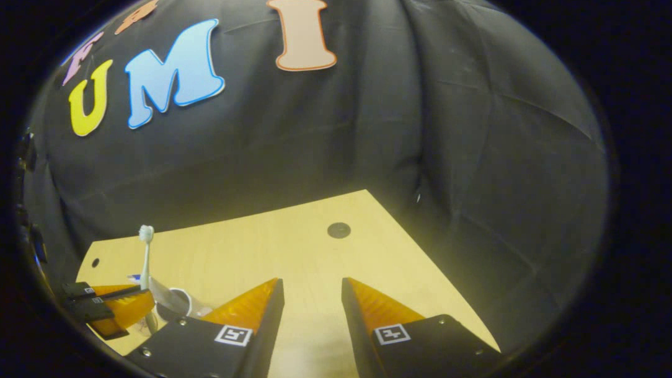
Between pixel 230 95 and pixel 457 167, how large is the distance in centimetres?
56.9

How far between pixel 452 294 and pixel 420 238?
0.342 meters

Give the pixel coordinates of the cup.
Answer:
(176, 303)

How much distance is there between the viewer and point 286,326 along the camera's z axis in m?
0.233

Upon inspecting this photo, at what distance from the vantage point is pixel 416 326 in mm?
67

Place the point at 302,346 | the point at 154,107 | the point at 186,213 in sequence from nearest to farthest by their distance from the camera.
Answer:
the point at 302,346, the point at 154,107, the point at 186,213

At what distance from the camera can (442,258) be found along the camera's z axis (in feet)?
1.659

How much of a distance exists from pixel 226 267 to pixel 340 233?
0.256m

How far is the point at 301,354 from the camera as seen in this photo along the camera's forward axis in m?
0.187

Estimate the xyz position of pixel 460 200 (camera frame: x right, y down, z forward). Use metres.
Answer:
(0.329, 0.024, 0.464)

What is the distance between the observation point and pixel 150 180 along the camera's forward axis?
38.9cm

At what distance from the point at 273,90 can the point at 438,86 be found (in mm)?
404

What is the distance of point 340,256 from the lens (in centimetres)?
37.3

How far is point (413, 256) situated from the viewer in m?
0.371

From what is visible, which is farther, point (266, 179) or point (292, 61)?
point (266, 179)

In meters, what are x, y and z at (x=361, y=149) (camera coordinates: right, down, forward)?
(0.072, -0.128, 0.561)

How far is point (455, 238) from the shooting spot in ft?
1.560

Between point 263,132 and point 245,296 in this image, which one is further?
point 263,132
